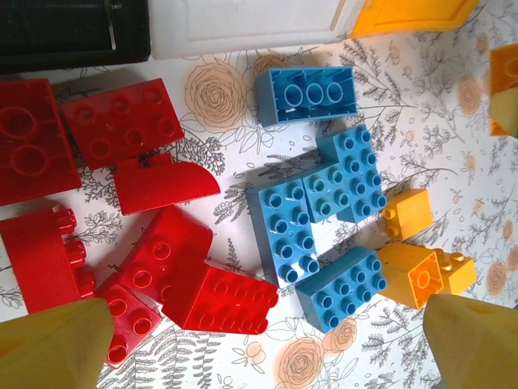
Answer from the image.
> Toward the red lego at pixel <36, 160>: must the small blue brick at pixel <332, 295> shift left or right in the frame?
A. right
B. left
B
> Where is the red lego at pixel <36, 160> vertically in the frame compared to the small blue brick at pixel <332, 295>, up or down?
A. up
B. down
A
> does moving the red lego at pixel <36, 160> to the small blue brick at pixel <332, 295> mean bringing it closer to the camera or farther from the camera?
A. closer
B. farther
B
